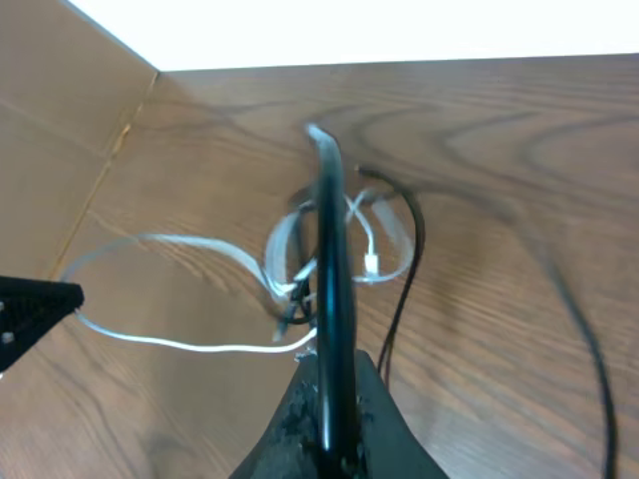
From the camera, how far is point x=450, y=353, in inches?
It's about 14.9 in away.
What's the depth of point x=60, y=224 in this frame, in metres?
Estimated at 0.875 m.
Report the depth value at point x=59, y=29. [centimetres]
Approximately 79.2 cm.
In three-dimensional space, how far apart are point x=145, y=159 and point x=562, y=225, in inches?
About 28.7 in, straight-line.
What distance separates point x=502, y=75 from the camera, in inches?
Point x=502, y=75 sits about 17.5 in away.
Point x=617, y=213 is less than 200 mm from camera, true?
No
